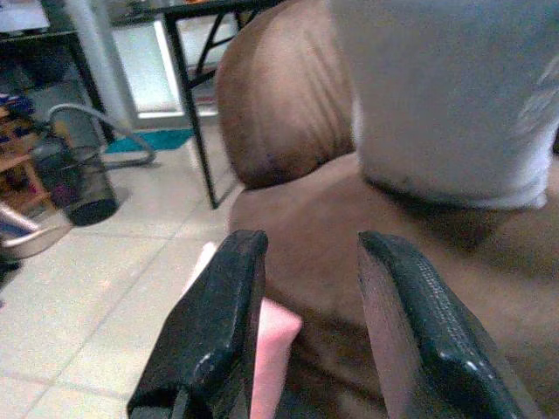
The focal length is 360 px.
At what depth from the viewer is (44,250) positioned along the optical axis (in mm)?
1232

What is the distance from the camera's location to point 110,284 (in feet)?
3.430

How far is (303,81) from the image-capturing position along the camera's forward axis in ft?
2.214

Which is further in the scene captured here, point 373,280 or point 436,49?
point 436,49

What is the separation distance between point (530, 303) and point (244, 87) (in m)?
0.510

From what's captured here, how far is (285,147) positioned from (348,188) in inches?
5.64

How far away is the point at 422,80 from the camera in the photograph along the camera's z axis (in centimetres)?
37.5

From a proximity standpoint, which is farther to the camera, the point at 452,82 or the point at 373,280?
the point at 452,82

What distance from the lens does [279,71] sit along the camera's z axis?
639mm

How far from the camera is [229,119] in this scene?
61.9cm

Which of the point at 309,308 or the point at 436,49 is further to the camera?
the point at 309,308

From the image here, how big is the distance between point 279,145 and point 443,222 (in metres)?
0.311

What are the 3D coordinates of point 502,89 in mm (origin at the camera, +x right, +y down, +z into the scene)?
(216, -121, 349)

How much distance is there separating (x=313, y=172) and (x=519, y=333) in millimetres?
449

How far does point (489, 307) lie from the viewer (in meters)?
0.378

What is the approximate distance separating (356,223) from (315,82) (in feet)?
1.091

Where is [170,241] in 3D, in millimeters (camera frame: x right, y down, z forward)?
(-385, 103, 1199)

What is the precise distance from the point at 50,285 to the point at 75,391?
0.435m

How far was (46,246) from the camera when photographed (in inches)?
48.65

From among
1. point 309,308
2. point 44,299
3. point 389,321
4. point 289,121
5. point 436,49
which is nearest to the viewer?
point 389,321

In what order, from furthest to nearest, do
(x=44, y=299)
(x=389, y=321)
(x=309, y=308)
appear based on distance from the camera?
(x=44, y=299) > (x=309, y=308) > (x=389, y=321)

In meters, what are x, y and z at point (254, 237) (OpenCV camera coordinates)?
(-0.007, 0.007, 0.089)

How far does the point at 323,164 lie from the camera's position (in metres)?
0.742
